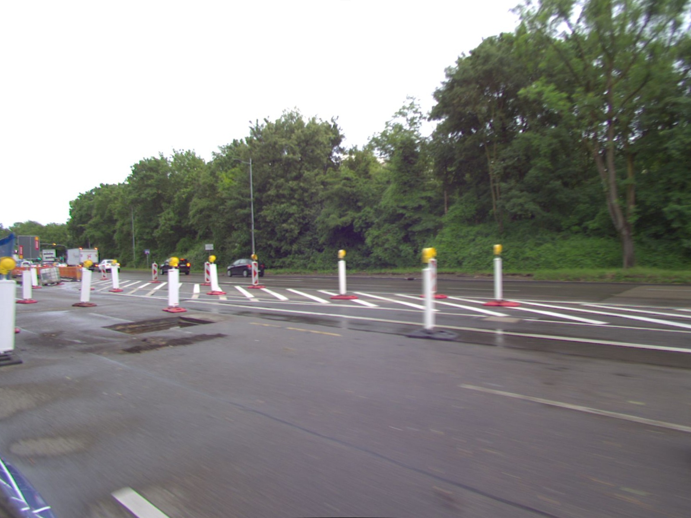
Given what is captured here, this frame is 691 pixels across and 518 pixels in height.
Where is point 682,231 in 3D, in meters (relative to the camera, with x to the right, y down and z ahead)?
(14.97, -1.18, 19.08)

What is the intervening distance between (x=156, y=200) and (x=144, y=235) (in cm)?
510

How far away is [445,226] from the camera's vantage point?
2909cm

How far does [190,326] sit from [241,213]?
1106 inches

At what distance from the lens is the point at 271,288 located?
70.9 feet

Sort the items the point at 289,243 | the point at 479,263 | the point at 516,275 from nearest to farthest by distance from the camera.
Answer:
the point at 516,275 → the point at 479,263 → the point at 289,243

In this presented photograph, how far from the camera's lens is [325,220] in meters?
32.1

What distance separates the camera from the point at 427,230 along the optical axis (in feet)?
98.2

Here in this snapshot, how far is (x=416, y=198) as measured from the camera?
97.7 feet

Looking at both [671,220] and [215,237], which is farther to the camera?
[215,237]

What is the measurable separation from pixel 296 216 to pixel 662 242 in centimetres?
2517

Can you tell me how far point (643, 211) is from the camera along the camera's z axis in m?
20.8

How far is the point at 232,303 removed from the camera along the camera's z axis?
1512cm

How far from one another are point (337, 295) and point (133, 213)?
61.0m

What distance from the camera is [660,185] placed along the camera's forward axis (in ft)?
63.0

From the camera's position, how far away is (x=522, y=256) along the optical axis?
927 inches

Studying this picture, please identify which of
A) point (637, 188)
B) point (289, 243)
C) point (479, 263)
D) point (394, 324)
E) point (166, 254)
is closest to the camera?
point (394, 324)

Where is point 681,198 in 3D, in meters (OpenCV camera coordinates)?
(14.88, -2.59, 18.97)

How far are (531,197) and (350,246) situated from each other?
15.2 m

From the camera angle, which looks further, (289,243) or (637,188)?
(289,243)

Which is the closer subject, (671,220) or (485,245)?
(671,220)

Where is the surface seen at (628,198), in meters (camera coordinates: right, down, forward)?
(14.46, -3.02, 21.91)

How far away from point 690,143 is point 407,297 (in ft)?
43.8
